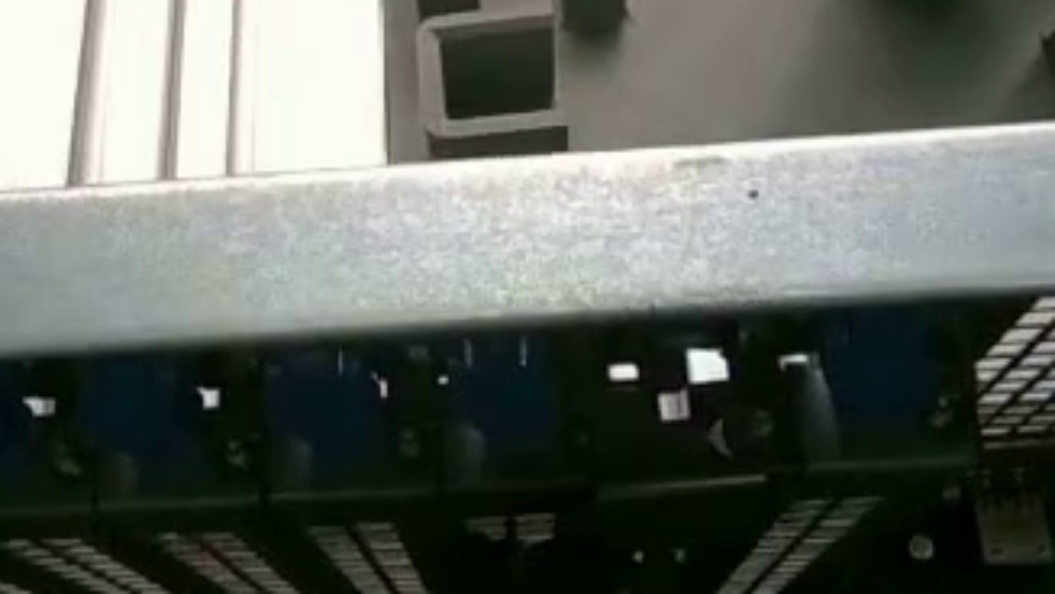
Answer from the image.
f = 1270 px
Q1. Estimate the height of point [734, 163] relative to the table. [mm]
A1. ~166 millimetres

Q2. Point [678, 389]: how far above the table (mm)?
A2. ~123 millimetres

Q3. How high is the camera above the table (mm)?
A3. ~271 millimetres

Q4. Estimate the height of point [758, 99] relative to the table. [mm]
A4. ~0 millimetres

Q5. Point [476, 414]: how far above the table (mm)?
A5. ~129 millimetres

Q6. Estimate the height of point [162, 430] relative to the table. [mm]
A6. ~131 millimetres

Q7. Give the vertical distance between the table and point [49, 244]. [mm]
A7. ~166 millimetres

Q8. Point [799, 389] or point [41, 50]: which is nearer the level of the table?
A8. point [41, 50]

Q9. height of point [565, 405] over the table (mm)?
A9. ~124 millimetres

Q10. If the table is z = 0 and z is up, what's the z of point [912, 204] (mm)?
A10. ~165 millimetres

